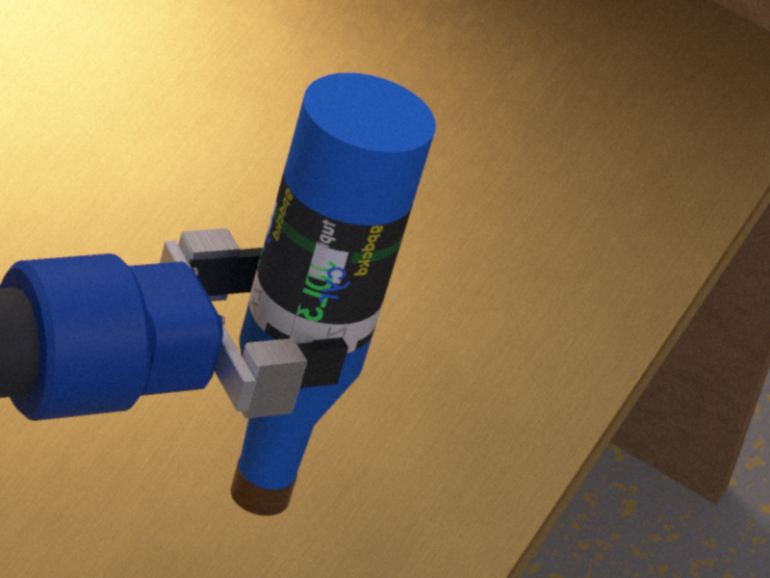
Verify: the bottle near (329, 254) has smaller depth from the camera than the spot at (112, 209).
yes
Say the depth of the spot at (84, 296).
around 1.14 m
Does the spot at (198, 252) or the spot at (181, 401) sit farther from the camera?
the spot at (181, 401)
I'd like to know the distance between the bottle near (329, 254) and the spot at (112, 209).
around 0.44 m
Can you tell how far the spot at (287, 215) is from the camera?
around 1.17 m
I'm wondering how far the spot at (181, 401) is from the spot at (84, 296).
around 0.39 m
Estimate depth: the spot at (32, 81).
around 1.62 m
